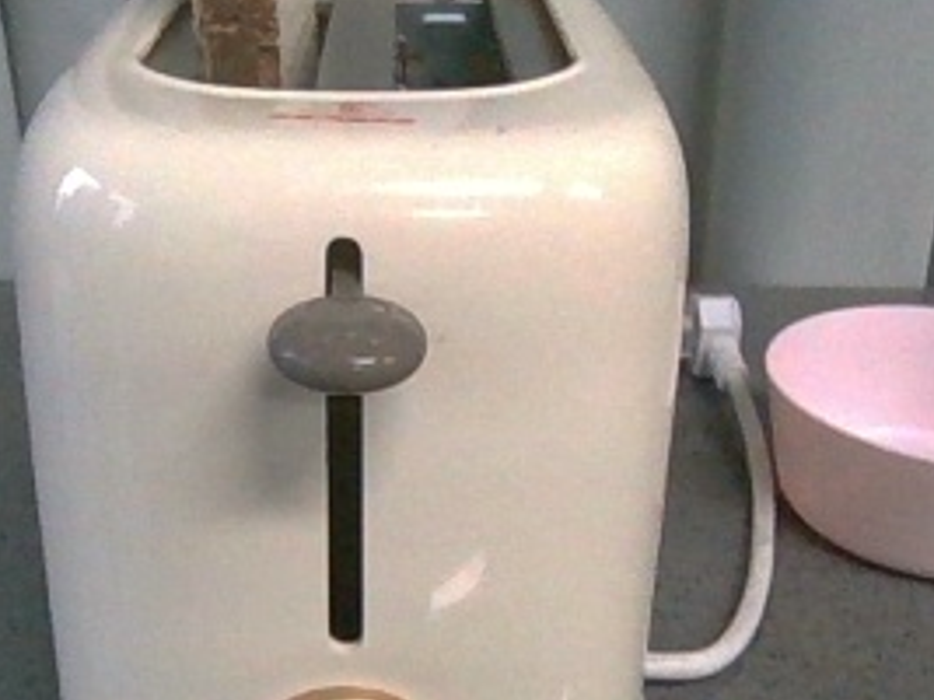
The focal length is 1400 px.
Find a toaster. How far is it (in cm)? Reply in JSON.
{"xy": [351, 323], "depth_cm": 21.0}
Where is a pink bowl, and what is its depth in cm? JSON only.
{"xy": [918, 463], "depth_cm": 38.1}
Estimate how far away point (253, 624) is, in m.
0.257
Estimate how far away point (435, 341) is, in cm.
23.1
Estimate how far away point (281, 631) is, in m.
0.257
